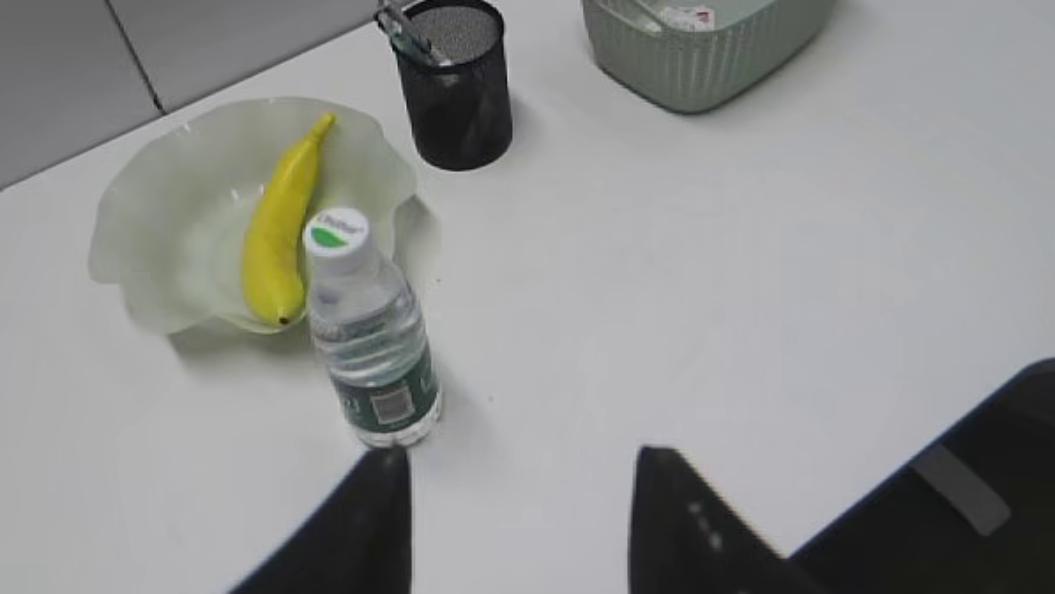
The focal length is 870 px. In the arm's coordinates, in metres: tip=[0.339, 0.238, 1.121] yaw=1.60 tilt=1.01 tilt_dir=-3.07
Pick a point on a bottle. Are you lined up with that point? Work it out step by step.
Bottle: pixel (371, 333)
Spot straight below the gripper: below the picture
Error right in the picture: about -0.084 m
Error up in the picture: about 0.184 m
Picture right, in the arm's axes = (cos(yaw), sin(yaw)) = (cos(1.60), sin(1.60)) = (-0.029, 1.000)
Picture up, in the arm's axes = (-sin(yaw), cos(yaw)) = (-1.000, -0.029)
Move = error right * picture right + error up * picture up = -0.084 * (-0.029, 1.000) + 0.184 * (-1.000, -0.029) = (-0.182, -0.089) m
Goal = tip + move = (0.339, 0.238) + (-0.182, -0.089) = (0.157, 0.149) m
Distance to move = sqrt((-0.182)^2 + (-0.089)^2) = 0.203 m
Lined up (within 0.02 m)? 0.203 >= 0.02, so no
